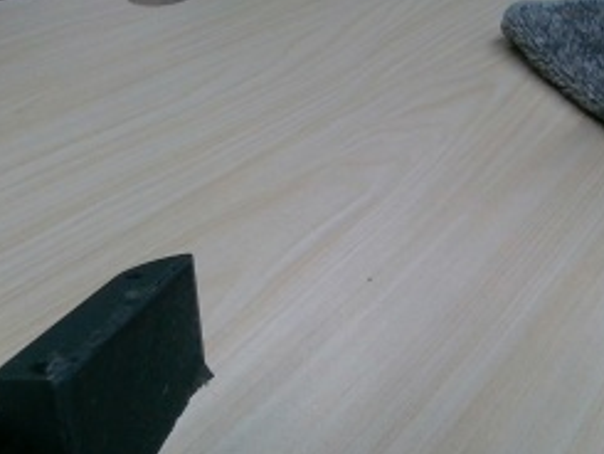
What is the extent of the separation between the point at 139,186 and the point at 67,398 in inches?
8.02

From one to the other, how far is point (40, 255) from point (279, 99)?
14.7 cm

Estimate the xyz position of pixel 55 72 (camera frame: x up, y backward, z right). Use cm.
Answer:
(9.4, -35.6, -14.7)

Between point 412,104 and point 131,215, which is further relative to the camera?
point 412,104

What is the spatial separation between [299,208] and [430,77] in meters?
0.141

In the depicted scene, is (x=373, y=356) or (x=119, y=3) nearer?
(x=373, y=356)

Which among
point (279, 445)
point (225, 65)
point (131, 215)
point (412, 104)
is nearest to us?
point (279, 445)

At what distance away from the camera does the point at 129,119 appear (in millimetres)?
306

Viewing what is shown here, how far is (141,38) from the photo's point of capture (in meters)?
0.388

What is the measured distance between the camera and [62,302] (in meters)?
0.210

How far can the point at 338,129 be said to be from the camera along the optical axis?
0.929ft

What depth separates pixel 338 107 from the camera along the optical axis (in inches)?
11.83

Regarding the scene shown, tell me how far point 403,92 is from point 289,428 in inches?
8.32

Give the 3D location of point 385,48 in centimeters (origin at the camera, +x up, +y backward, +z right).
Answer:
(11.9, -35.5, 5.7)

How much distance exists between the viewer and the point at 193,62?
353mm

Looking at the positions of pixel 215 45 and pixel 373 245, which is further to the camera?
pixel 215 45

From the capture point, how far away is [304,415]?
0.165 meters

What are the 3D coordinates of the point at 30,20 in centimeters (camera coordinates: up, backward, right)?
(14.7, -42.1, -19.0)

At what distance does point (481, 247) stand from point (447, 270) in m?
0.019

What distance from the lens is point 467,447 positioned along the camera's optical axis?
0.492 feet

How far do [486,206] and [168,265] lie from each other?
173 millimetres

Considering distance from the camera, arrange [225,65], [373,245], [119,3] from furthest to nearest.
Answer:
[119,3] > [225,65] > [373,245]

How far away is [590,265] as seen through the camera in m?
0.197
